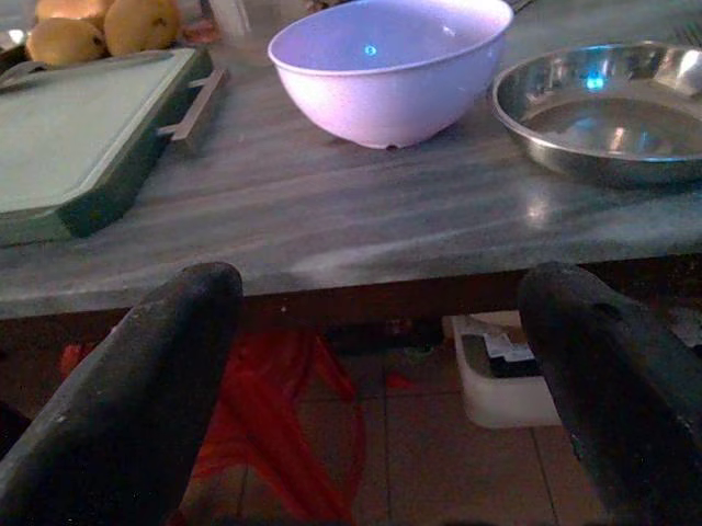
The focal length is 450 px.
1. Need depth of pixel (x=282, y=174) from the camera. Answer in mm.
265
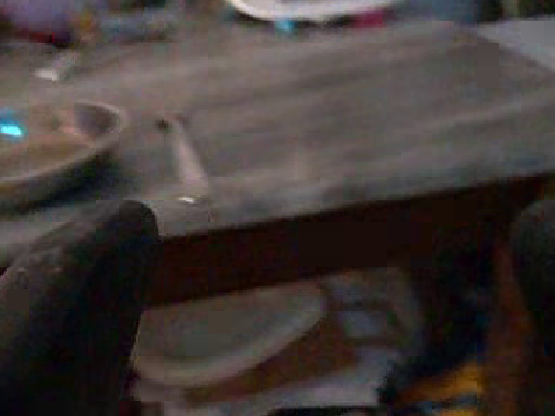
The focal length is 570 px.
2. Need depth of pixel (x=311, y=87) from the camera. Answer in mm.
484
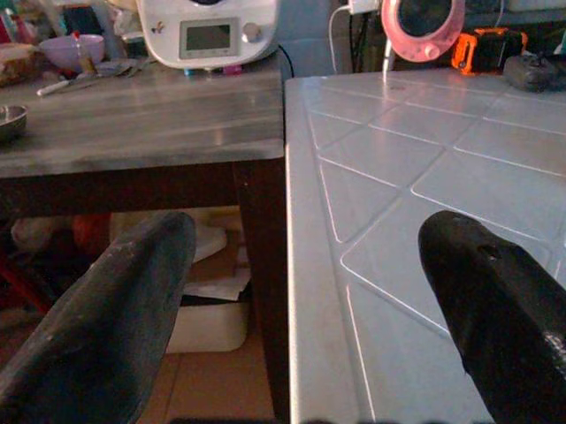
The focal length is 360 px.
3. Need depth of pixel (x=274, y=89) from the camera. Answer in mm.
576
